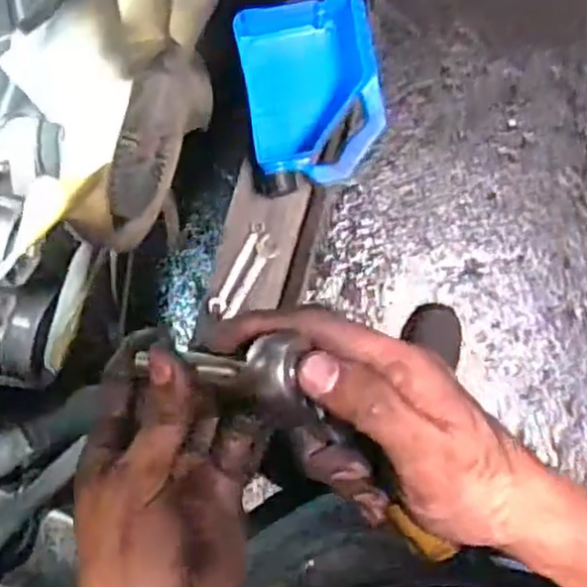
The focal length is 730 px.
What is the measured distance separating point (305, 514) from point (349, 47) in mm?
611

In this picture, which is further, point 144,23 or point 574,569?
point 144,23

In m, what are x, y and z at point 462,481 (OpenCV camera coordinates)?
(0.065, 0.073, 0.295)

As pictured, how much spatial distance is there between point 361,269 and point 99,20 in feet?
3.19

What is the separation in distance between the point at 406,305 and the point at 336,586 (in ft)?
3.18

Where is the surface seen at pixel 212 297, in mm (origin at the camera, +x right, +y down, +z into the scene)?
(-101, 5, 883)

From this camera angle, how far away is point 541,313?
1423 millimetres

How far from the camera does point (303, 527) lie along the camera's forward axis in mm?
473

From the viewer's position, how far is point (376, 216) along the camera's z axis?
1.42 m

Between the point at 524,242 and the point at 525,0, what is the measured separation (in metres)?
0.45

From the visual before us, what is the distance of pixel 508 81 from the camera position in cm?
142.1

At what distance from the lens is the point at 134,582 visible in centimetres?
29.4

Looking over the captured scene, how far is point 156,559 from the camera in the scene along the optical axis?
30.2 cm

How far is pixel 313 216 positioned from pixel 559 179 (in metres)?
0.62

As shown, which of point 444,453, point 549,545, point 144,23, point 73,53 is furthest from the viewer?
point 144,23

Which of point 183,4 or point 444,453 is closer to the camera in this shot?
point 444,453

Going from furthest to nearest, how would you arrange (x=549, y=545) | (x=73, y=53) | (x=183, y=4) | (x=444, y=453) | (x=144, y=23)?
1. (x=183, y=4)
2. (x=144, y=23)
3. (x=73, y=53)
4. (x=549, y=545)
5. (x=444, y=453)

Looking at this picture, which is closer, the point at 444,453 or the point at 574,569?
the point at 444,453

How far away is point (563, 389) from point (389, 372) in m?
1.22

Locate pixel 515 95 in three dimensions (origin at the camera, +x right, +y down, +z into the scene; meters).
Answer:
(0.417, -0.379, 1.427)

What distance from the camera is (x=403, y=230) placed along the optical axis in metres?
1.41

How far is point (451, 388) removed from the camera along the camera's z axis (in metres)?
0.30

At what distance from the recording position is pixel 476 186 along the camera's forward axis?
1.43 meters
